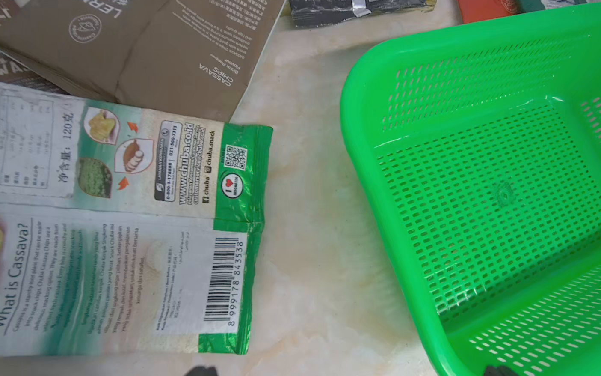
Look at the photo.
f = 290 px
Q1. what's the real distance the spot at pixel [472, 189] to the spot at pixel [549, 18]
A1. That's roughly 158 millimeters.

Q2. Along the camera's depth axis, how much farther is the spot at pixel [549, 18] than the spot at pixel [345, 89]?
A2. About 38 millimeters.

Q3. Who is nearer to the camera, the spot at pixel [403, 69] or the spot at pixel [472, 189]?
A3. Going with the spot at pixel [403, 69].

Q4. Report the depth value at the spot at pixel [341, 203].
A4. Roughly 274 millimeters from the viewpoint.

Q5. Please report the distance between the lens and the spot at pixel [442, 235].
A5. Roughly 266 millimeters.

